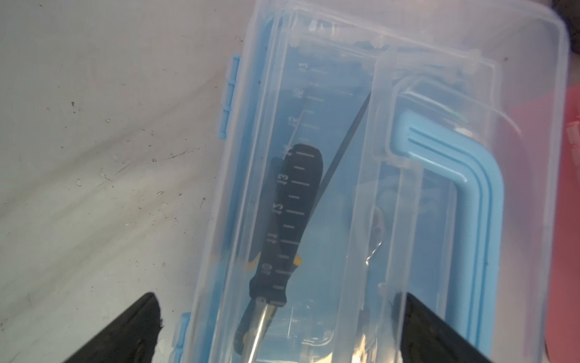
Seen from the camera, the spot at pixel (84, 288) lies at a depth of 18.6 cm.
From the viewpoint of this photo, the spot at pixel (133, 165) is 19.5 cm away.
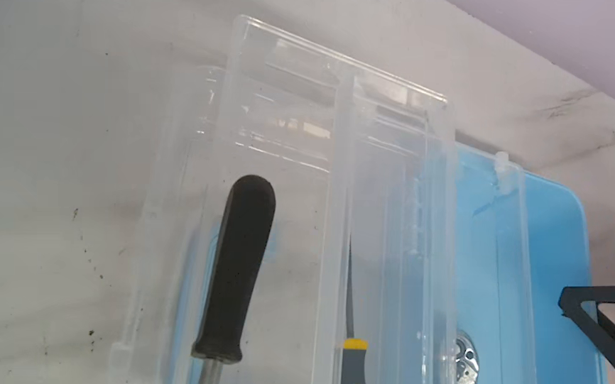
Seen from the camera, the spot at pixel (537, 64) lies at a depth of 53.7 cm.
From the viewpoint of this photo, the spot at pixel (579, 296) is 33.0 cm away.
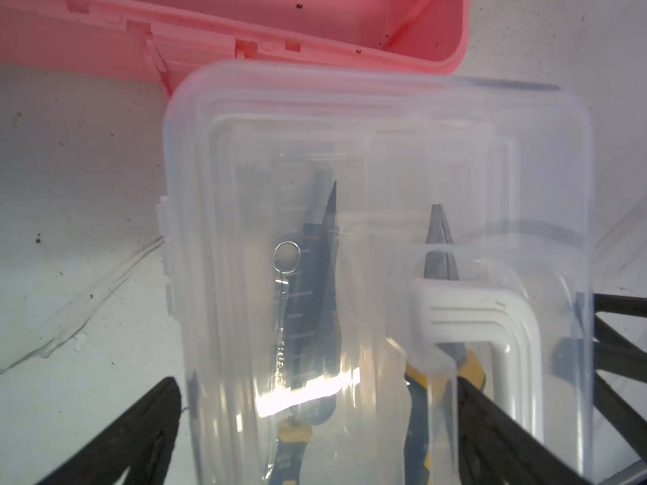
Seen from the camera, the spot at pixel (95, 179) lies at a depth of 16.1 cm.
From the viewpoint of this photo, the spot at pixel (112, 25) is 10.2 cm away.
